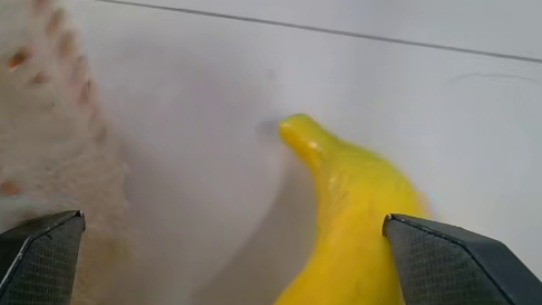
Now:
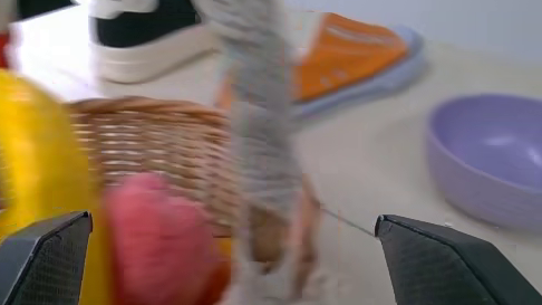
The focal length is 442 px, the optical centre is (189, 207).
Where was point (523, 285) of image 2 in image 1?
on the gripper
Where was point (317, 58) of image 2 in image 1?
out of view
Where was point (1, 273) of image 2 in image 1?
on the gripper
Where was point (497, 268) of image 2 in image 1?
on the gripper
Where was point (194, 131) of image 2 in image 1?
out of view
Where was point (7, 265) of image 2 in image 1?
on the gripper
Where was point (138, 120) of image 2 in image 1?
out of view
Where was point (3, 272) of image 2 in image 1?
on the gripper
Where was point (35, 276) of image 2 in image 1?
on the gripper
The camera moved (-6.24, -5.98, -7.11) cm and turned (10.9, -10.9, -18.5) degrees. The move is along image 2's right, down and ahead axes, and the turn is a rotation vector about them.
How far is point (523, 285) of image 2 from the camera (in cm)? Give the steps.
Match in image 1: it moves with the camera, so can't triangulate
Estimated depth ≈ 6.5 cm
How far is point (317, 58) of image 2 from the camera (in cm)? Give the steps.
Match in image 1: out of view, so can't triangulate
Estimated depth ≈ 44.4 cm
